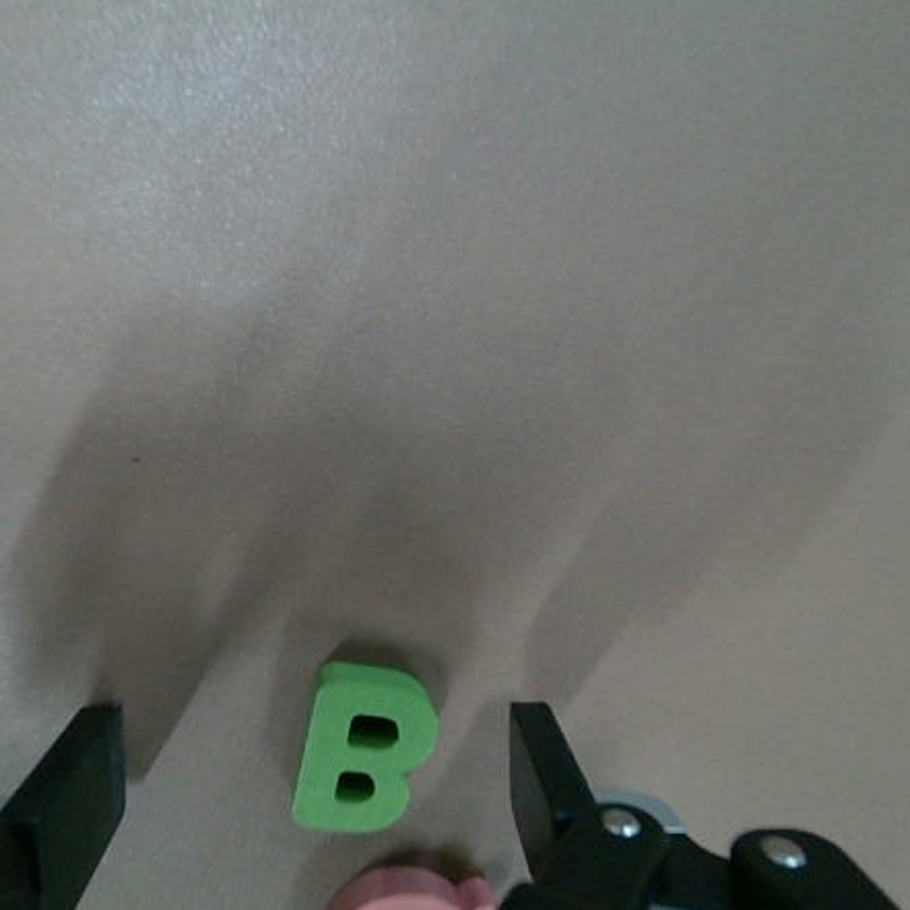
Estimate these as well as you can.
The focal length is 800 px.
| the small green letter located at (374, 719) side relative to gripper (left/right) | right |
